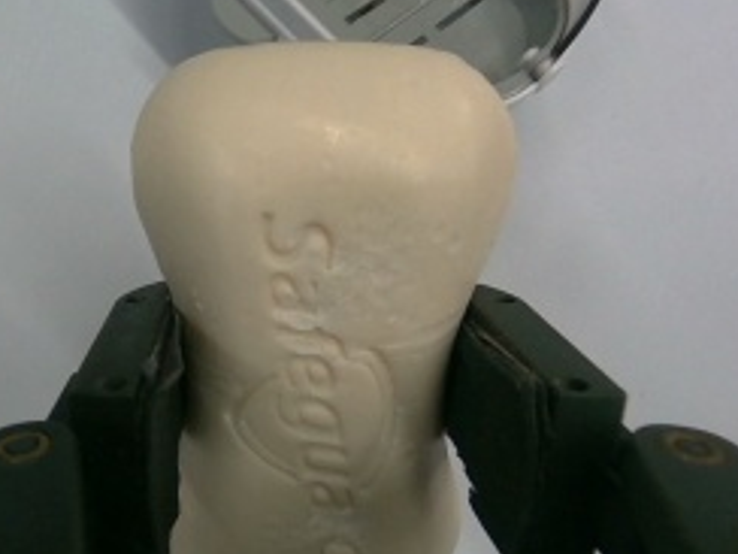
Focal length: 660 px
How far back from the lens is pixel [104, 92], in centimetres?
19.4 cm
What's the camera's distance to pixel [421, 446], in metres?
0.093 m
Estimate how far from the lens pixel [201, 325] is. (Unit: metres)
0.083 m
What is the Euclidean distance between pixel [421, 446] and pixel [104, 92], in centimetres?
15.7 cm
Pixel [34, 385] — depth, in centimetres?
17.2 cm
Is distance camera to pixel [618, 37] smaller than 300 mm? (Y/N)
Y
